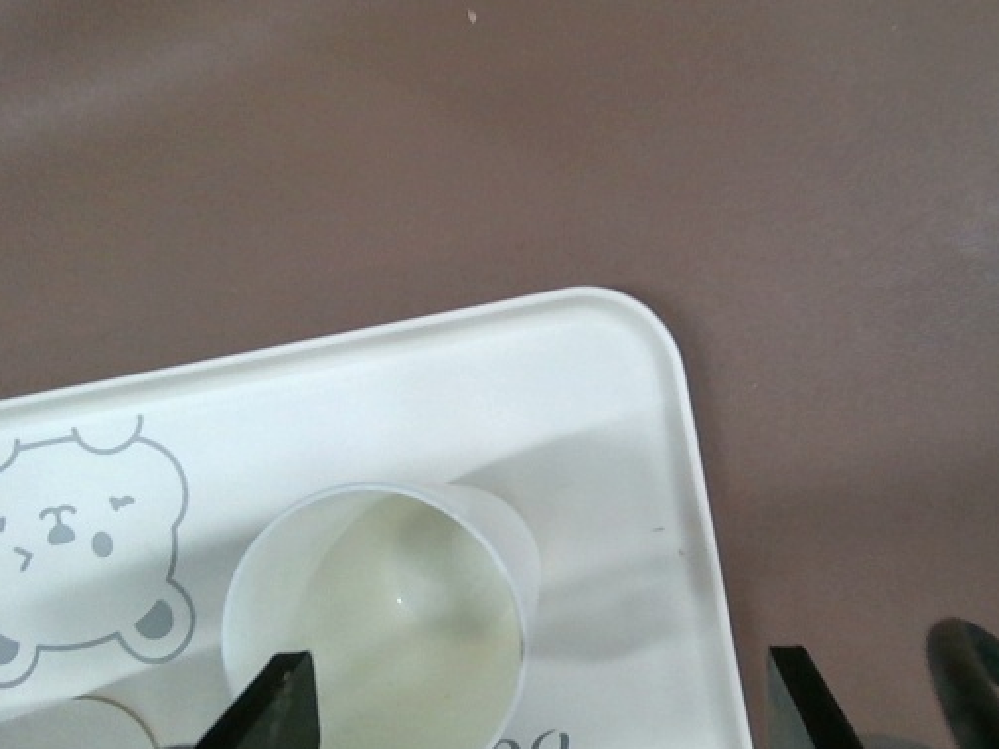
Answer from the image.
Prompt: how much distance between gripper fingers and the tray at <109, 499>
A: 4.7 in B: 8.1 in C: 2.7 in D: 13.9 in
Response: B

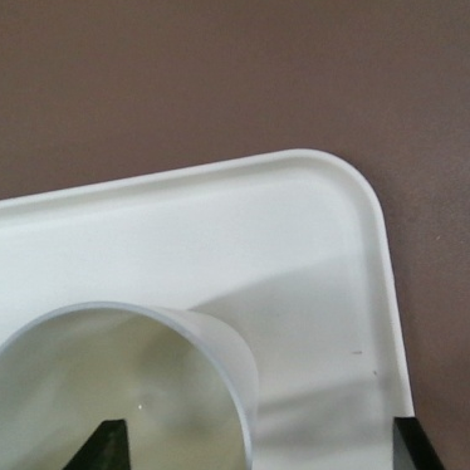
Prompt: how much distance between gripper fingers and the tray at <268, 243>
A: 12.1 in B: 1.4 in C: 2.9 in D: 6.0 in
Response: C

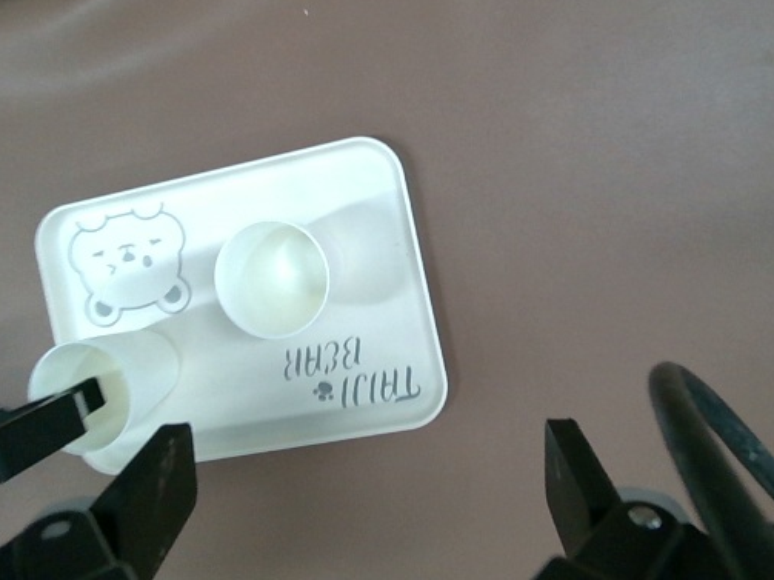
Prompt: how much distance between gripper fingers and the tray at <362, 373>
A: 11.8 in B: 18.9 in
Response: A

